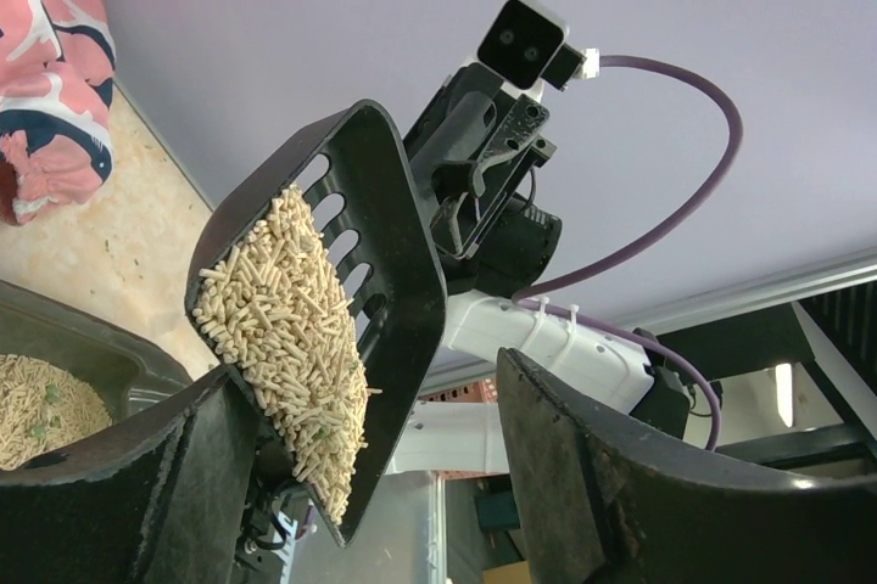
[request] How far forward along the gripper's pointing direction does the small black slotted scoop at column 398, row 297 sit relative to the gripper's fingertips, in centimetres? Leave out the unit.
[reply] 5.6
